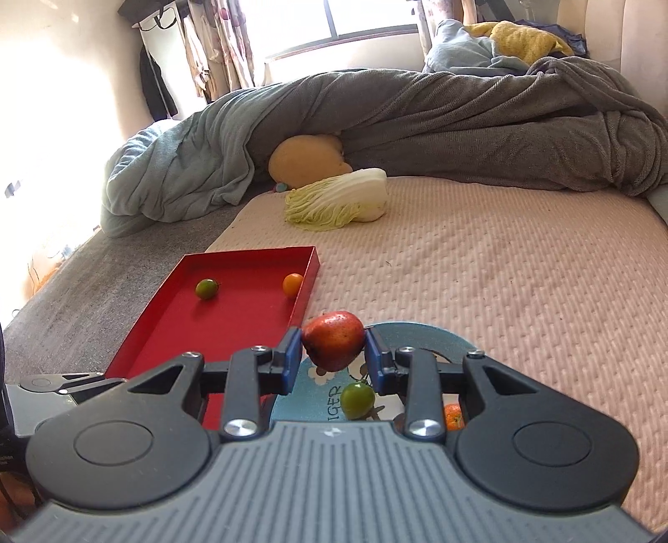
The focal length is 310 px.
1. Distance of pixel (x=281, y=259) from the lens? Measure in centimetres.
46.1 cm
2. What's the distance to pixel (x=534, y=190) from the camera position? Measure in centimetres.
48.1 cm
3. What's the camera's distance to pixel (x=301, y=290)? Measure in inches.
14.7 in
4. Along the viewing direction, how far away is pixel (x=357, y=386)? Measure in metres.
0.260 m
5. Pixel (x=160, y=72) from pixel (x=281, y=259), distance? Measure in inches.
100.2 in
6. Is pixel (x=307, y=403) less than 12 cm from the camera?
no
